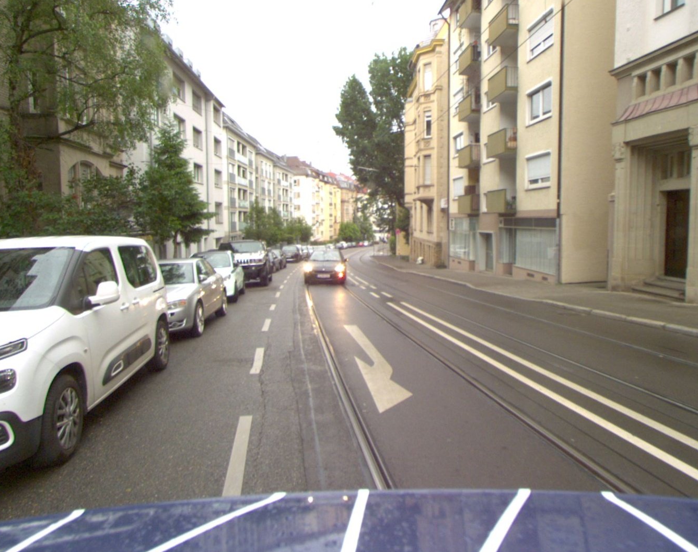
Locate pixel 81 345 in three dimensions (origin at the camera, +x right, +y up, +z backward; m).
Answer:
(-2.25, -0.57, -4.14)

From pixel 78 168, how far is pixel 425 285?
1383 centimetres

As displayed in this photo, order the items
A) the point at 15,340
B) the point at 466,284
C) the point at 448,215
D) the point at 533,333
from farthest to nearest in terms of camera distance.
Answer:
the point at 448,215 → the point at 466,284 → the point at 533,333 → the point at 15,340

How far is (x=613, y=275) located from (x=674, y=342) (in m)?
6.45

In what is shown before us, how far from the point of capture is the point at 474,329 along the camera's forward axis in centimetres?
934

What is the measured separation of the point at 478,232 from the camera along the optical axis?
25.0 meters

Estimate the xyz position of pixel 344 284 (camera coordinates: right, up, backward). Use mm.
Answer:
(-157, -321, -19646)

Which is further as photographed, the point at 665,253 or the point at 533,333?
the point at 665,253

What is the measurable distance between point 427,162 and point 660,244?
24179mm

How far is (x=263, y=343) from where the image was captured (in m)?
8.44

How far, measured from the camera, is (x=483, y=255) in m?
25.2

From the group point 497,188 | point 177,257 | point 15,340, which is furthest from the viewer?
point 177,257

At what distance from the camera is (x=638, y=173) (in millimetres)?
12828

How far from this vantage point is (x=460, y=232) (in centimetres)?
2934

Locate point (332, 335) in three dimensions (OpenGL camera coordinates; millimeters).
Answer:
(-277, -1089, -8882)

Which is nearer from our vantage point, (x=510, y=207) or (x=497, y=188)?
(x=510, y=207)

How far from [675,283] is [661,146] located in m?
3.68

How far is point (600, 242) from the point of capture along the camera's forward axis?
1690cm

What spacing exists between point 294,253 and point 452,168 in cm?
2127

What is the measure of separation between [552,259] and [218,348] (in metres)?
14.0

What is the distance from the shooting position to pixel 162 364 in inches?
254

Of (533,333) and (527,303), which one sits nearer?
(533,333)

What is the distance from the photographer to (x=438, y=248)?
114 feet
